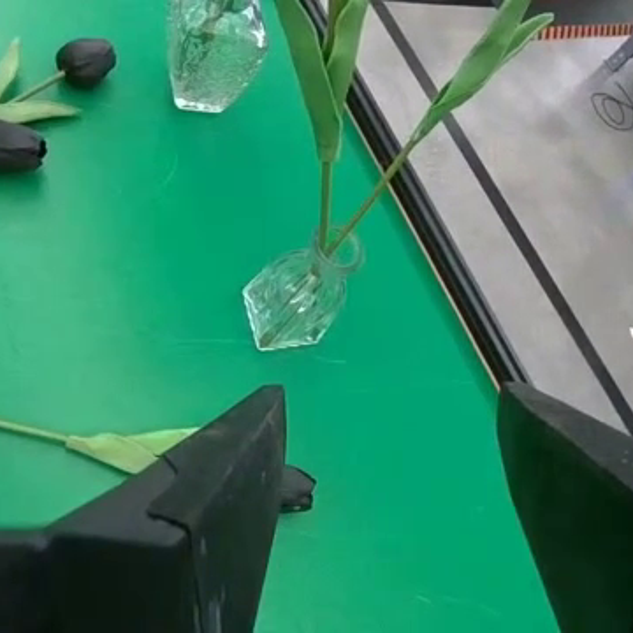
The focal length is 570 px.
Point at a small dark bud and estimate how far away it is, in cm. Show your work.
Location: (4, 143)
Edges: (7, 122), (7, 171)
Apparent span = 171 − 122 = 49 px
Actual span ≈ 3.3 cm
Distance from the camera = focal length × actual span / apparent span = 570 × 3.3 / 49 = 38.4 cm
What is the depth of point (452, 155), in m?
1.93
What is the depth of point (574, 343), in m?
1.81
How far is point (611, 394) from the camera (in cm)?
179.7
